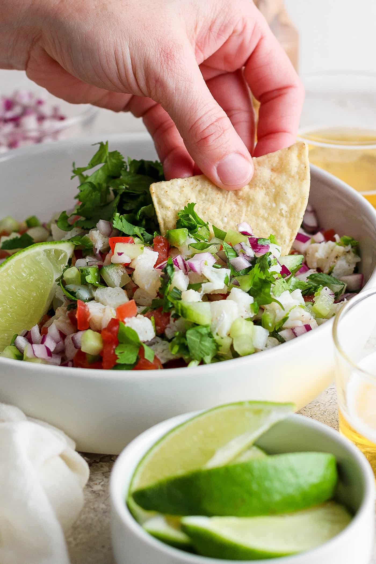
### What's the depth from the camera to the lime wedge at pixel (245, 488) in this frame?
11.7 in

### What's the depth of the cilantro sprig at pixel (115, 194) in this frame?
18.5 in

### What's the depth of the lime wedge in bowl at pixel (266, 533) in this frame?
11.6 in

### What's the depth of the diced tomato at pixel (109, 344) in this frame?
14.4 in

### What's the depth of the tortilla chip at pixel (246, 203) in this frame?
17.5 in

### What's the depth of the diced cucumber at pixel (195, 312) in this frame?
14.4 in

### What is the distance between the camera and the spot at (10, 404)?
14.4 in

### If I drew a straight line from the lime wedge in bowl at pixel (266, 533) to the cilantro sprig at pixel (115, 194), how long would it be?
8.8 in

